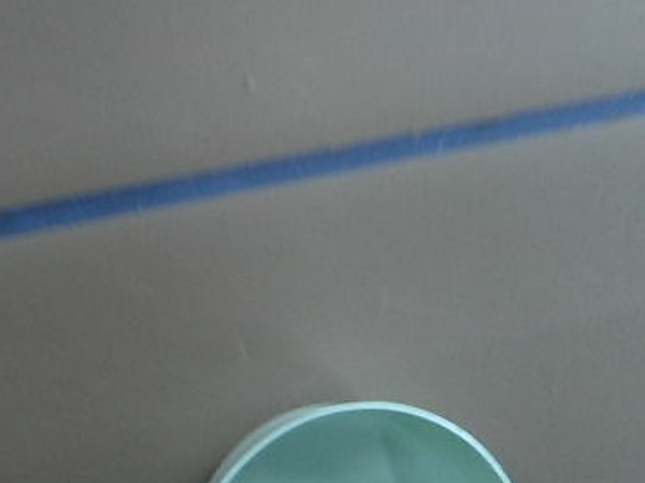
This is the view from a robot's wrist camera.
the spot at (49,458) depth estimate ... 0.296 meters.
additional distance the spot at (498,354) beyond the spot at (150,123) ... 0.046 meters.
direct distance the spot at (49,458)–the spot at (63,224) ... 0.083 meters.
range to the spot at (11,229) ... 0.288 meters.
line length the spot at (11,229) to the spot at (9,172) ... 0.020 meters.
